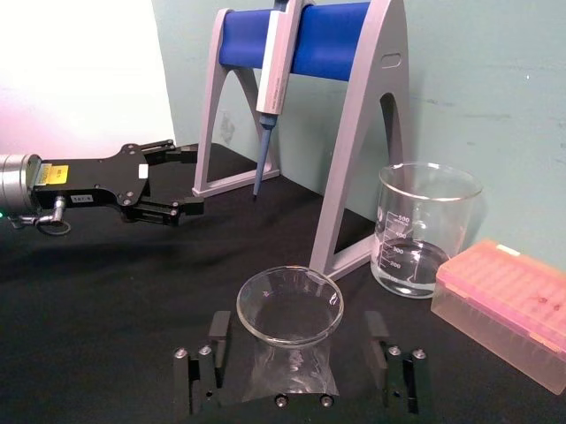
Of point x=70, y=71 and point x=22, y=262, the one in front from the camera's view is point x=22, y=262.
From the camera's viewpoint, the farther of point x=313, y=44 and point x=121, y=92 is point x=121, y=92.
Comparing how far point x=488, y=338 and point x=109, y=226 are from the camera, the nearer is point x=488, y=338.
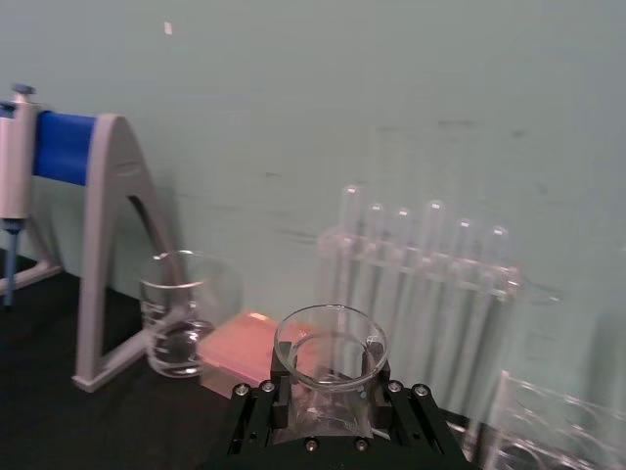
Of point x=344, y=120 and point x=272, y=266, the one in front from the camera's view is point x=344, y=120.
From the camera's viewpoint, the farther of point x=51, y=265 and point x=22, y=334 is point x=51, y=265.
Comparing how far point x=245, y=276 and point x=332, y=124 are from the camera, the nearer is point x=332, y=124.
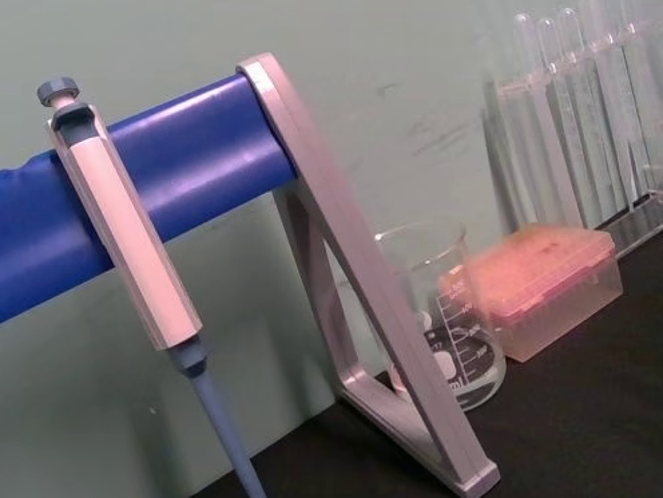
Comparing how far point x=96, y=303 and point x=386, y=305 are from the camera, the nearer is point x=386, y=305.
